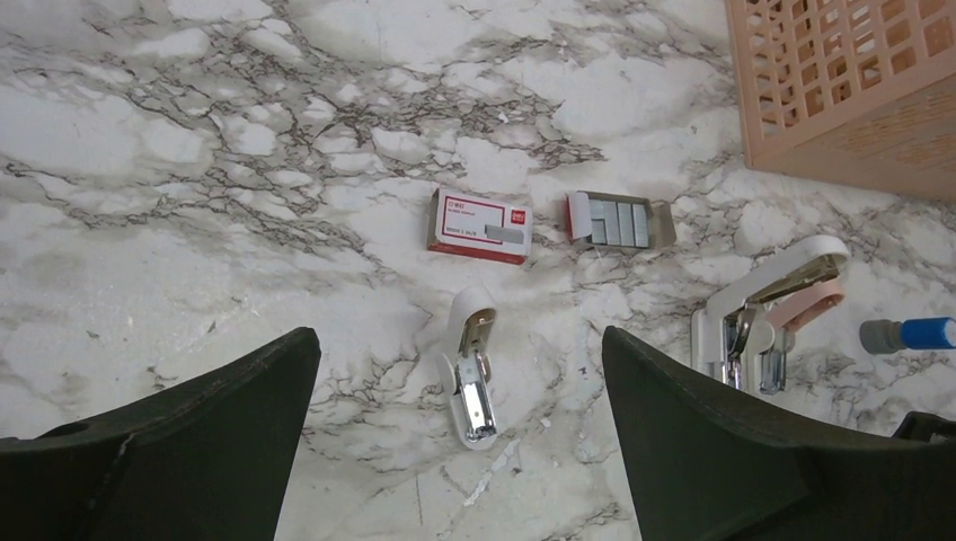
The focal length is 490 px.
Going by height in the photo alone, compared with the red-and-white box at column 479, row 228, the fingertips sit lower.
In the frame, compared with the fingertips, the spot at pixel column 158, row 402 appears lower.
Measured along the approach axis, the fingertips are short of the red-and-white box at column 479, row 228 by 15.1cm.
